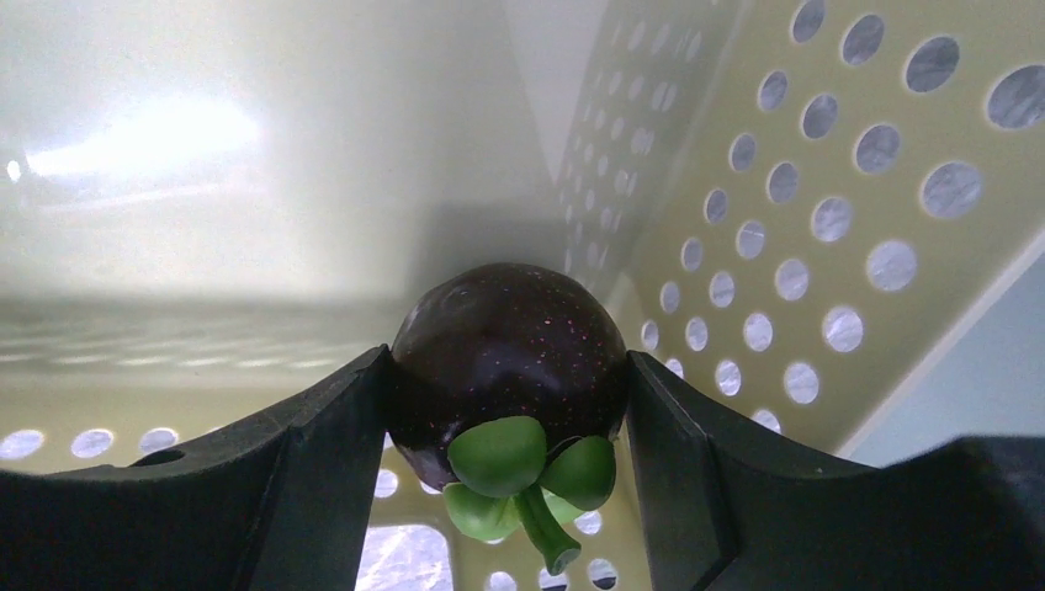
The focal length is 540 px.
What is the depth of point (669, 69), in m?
0.132
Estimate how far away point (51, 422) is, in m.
0.134
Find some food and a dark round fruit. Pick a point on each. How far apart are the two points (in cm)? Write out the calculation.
Food: at (505, 397), depth: about 11.5 cm
Dark round fruit: at (509, 350), depth: about 11.6 cm
Difference in the image plane: about 1.0 cm
Depth difference = 11.6 - 11.5 = 0.1 cm
Straight-line distance = sqrt(difference in the image plane^2 + depth difference^2) = sqrt(1.0^2 + 0.1^2) = 1.0 cm
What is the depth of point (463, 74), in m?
0.123
